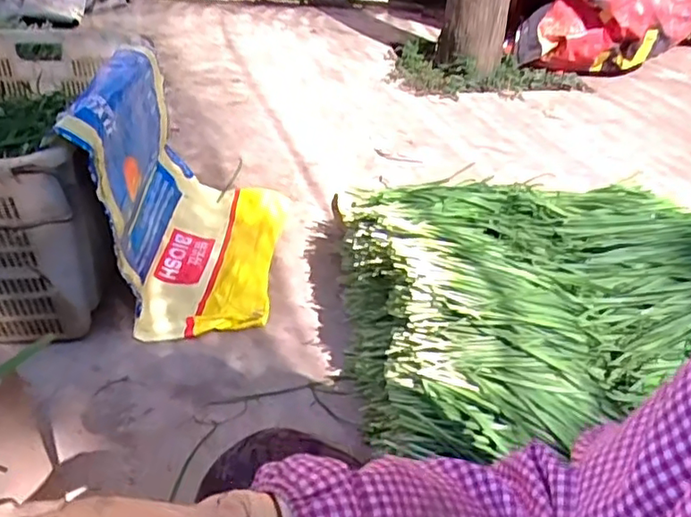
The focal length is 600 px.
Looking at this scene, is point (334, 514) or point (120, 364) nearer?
point (334, 514)

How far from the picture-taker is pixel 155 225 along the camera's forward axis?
1.184 m

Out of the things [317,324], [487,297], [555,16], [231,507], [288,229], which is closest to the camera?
[231,507]

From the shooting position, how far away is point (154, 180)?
1236 mm

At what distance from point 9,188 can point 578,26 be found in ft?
7.651

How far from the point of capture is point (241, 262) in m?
1.159

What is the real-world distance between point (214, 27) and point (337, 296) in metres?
1.541

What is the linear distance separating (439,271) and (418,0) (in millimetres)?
1739

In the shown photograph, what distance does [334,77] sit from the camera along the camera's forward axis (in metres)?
2.012

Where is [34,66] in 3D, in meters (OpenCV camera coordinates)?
(-0.646, -0.399, 1.253)

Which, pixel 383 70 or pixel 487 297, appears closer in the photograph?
pixel 487 297

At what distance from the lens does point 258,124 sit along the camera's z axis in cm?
174.0

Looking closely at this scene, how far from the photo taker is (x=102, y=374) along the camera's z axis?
100.2cm

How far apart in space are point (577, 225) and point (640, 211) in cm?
13.6

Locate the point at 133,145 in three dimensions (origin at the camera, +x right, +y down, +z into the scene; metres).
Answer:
(-0.365, -0.194, 1.038)

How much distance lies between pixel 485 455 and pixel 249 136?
1.195m

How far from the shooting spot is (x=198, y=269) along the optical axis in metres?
1.234

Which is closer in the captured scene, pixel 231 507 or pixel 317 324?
pixel 231 507

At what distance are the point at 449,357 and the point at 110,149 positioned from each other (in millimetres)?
580

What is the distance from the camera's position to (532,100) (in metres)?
2.333

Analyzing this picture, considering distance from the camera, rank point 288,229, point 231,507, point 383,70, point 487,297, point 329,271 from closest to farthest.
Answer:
point 231,507, point 487,297, point 329,271, point 288,229, point 383,70

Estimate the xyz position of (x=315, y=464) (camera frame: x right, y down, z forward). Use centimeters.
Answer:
(-1.5, 10.0, 29.3)

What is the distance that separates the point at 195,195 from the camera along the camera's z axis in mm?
1382
